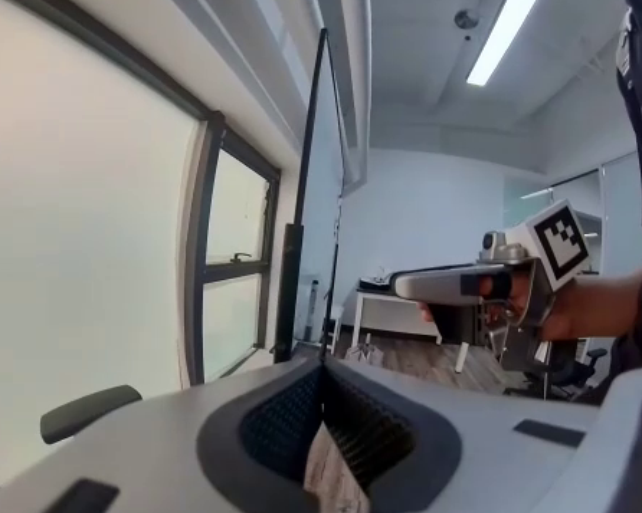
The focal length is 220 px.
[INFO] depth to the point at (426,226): 8 feet
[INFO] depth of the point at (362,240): 9 feet
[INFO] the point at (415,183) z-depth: 8 feet
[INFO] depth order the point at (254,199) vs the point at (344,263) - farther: The point at (344,263)
